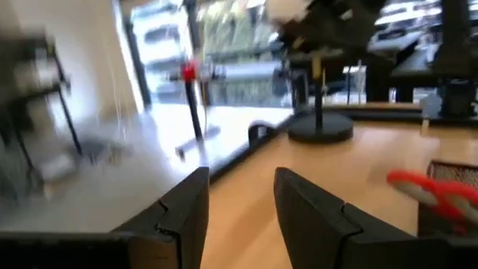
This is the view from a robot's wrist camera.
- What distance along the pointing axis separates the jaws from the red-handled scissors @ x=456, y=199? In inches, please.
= 2.8
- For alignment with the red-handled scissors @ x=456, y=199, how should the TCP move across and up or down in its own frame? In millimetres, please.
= 161 right and 56 down
